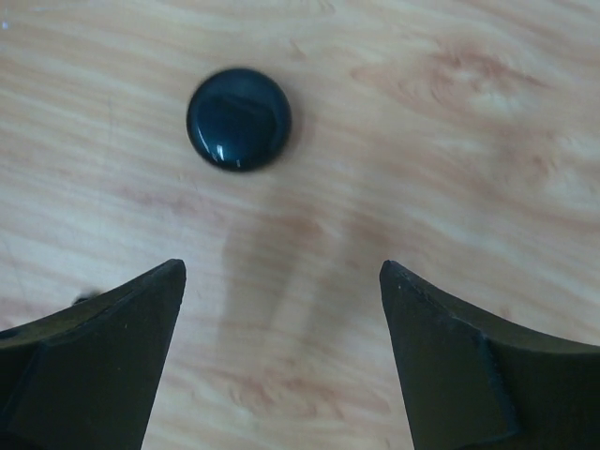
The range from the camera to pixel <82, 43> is 18 centimetres.
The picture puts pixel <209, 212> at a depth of 19 centimetres.
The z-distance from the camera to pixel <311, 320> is 19 centimetres.
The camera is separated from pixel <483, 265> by 19 centimetres.
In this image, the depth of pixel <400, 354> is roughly 12 centimetres.
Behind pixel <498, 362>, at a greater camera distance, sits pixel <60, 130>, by 12 centimetres.
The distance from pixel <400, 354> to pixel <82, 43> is 21 centimetres.
